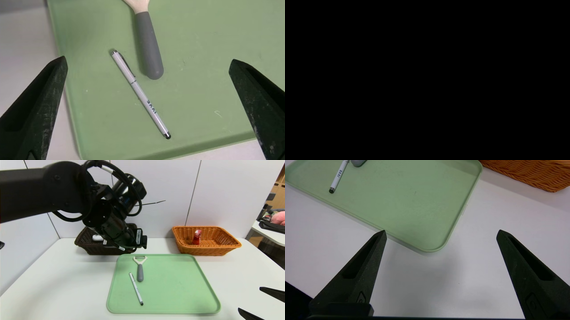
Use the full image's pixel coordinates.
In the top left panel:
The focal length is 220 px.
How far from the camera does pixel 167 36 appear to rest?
0.961ft

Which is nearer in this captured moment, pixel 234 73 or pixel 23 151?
pixel 23 151

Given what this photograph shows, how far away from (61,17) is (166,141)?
21.5cm

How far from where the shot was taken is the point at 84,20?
10.70 inches

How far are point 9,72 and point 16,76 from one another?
1.1cm

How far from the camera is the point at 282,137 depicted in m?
0.082

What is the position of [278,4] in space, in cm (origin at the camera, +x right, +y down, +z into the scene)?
(19.5, -10.8, 31.8)

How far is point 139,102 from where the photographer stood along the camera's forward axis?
29.5cm

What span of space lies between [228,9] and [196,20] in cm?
5.0

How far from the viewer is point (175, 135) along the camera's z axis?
0.309 meters

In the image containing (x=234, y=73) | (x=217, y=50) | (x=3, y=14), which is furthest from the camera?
(x=217, y=50)

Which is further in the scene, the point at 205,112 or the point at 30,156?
the point at 205,112

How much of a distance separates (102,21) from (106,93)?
9.4cm

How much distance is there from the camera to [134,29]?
11.19 inches

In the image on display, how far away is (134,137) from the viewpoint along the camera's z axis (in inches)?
11.75

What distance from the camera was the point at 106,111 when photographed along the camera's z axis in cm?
28.8

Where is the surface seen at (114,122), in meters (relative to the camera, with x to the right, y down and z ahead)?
(-0.037, 0.056, 0.292)

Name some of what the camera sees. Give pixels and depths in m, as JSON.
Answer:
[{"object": "peeler", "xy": [146, 39], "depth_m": 0.271}]
